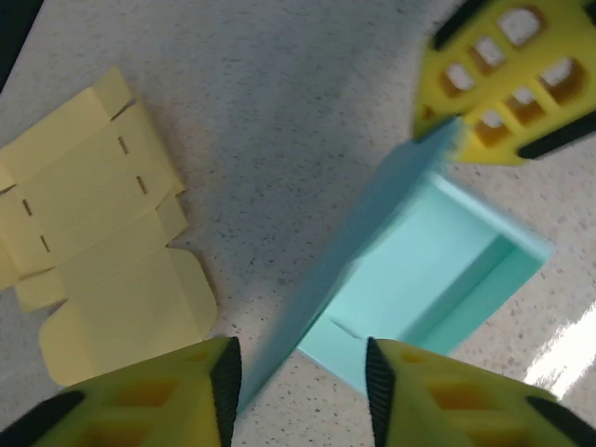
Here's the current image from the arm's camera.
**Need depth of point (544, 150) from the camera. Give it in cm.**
10.7cm

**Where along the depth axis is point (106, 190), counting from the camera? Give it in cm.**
37.9cm

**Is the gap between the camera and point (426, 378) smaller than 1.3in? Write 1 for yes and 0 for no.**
0

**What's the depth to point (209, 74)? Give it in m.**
0.356m

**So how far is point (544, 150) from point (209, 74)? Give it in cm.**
32.1cm

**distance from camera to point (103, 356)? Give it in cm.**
38.1cm

